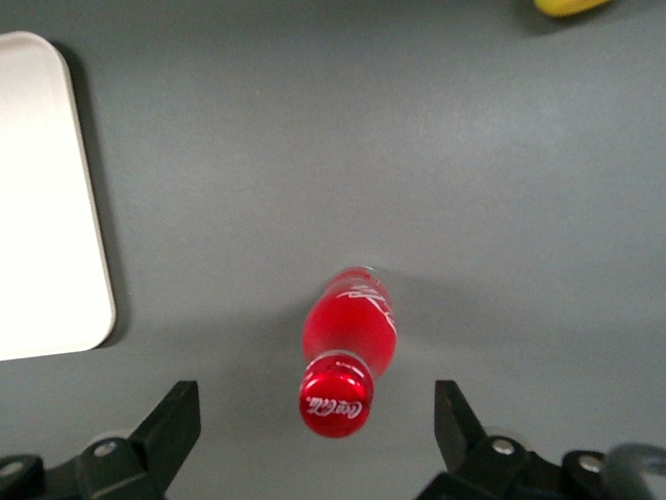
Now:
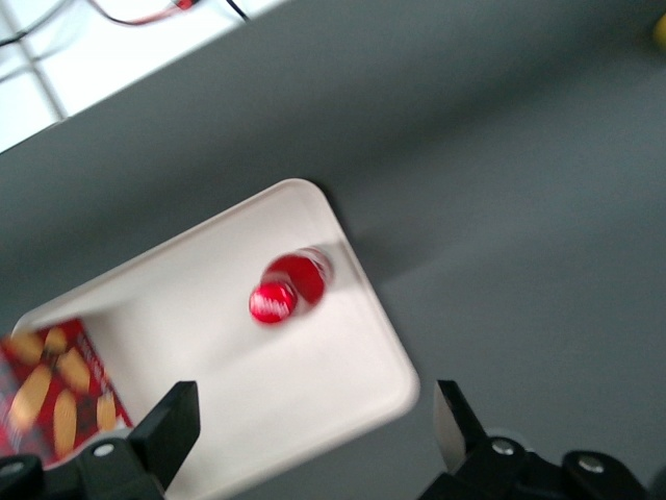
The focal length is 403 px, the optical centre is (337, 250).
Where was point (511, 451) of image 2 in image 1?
on the gripper
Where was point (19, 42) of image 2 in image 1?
out of view
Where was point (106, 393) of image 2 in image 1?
out of view
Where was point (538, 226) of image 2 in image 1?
[320, 190]
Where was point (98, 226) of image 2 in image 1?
out of view
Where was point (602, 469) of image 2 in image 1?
on the gripper
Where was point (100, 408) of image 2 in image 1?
out of view
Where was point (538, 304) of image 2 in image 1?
[291, 290]
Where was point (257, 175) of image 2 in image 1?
out of view
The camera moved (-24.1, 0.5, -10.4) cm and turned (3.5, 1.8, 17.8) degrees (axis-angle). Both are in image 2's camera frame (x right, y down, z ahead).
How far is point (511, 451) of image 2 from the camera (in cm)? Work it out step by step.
In image 1: it moves with the camera, so can't triangulate
Depth by eye ≈ 9.1 cm
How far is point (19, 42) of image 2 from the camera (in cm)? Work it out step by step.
In image 1: out of view, so can't triangulate
Depth by eye ≈ 42.5 cm
